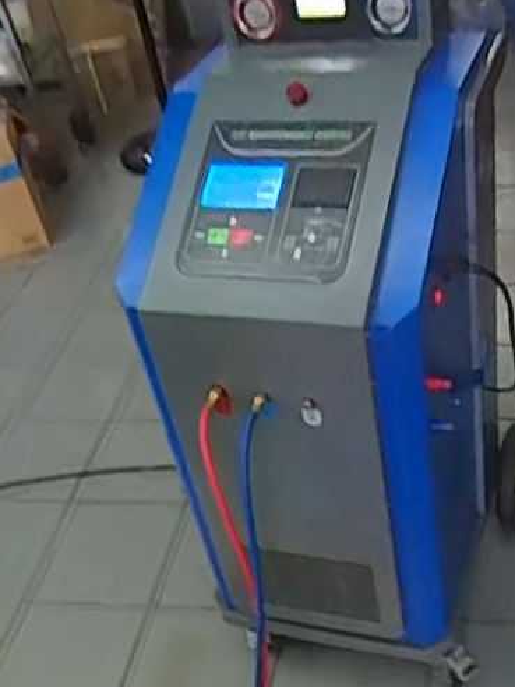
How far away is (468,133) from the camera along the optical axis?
1304 mm

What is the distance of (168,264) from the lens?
48.86 inches

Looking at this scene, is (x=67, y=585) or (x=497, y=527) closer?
(x=497, y=527)

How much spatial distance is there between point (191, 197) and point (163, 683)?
1025mm

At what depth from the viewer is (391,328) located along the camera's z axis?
3.828ft

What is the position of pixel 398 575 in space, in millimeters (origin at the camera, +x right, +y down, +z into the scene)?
(232, 383, 1458)

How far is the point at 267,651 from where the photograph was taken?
5.420ft

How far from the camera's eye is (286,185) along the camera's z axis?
121.8 cm

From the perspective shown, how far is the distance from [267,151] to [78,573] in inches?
49.24

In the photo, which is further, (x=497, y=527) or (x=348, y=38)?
(x=497, y=527)

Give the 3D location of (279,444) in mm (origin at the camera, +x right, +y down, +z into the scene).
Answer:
(33, 150, 1336)

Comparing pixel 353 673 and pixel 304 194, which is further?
pixel 353 673

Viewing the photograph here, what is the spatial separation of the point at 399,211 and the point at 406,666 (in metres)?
0.884

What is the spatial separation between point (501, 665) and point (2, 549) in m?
1.193

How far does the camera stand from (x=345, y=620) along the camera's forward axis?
1525mm

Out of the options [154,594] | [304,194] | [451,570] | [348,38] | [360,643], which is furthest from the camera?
[154,594]

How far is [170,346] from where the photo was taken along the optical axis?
1.280 meters

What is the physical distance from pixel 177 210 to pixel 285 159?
0.545 ft

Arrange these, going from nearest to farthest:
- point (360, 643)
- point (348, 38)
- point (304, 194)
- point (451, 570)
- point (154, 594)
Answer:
point (304, 194)
point (348, 38)
point (360, 643)
point (451, 570)
point (154, 594)

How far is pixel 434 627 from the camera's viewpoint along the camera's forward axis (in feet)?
4.920

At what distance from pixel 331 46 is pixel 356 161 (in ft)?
0.777

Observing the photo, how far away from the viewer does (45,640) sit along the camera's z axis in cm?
185.7

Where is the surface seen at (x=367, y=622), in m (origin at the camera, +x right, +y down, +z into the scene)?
(0.188, 0.477, 1.511)
